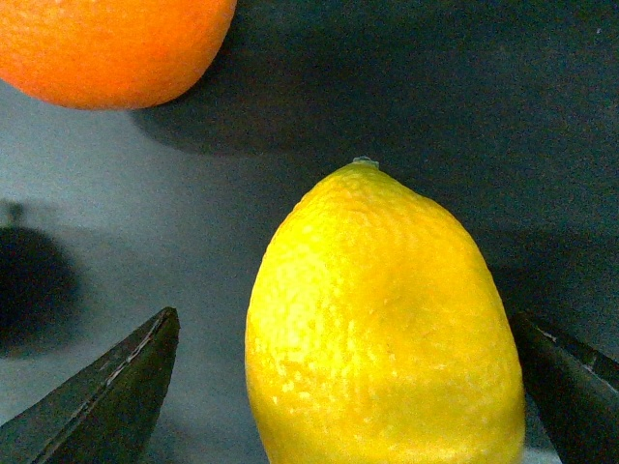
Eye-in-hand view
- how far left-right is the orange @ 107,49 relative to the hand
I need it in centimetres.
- Left by 5.7 centimetres
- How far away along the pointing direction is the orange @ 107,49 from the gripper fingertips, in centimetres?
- Roughly 2.7 centimetres
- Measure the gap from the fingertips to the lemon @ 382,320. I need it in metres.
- Roughly 0.033 metres
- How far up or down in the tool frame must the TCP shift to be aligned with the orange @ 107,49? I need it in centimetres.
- Up by 6.3 centimetres
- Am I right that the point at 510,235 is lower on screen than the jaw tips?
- No
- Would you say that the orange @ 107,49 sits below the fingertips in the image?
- No
